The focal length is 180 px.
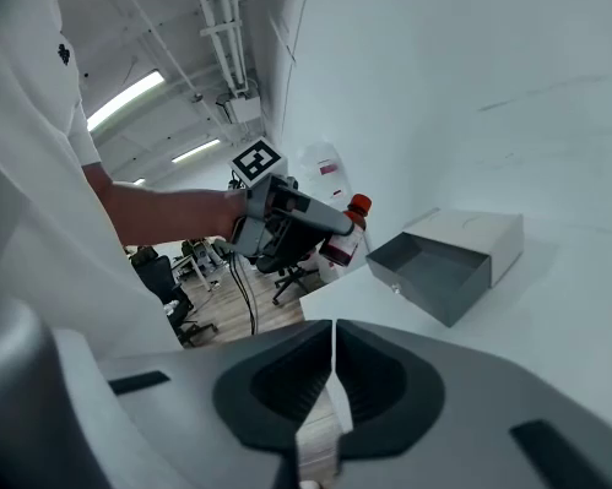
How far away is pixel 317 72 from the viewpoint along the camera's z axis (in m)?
0.865

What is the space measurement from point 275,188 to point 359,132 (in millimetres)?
815

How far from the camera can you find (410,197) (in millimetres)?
684

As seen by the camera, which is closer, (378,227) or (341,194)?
(378,227)

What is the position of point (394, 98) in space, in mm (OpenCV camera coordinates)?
(297, -516, 491)

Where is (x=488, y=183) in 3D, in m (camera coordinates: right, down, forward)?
(0.473, -0.156, 0.329)

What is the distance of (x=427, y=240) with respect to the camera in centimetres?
32.7

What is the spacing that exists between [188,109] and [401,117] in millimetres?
3536

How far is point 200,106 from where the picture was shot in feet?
8.264

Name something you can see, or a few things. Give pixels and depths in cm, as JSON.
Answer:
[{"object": "box", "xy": [445, 267], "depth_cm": 29.4}, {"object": "bottle", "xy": [350, 239], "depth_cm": 22.3}]

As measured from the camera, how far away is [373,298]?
0.330 m

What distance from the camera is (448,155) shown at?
1.359 ft

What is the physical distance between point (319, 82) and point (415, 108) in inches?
30.78

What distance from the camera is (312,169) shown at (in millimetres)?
1200

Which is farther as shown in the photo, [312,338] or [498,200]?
[498,200]

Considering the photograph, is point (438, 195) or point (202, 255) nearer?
point (438, 195)

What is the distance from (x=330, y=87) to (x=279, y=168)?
3.275ft

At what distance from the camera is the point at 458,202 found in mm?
460
